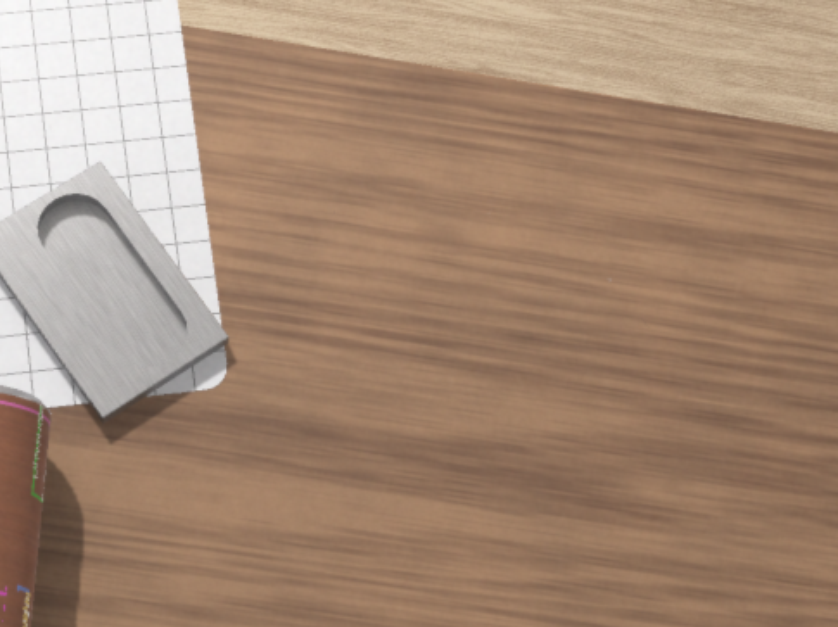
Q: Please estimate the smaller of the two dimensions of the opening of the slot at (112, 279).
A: 3.8 centimeters
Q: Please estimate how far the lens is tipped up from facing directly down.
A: 21°
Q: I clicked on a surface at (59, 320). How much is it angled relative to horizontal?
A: 0°
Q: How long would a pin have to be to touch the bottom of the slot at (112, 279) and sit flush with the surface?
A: 0.9 centimeters
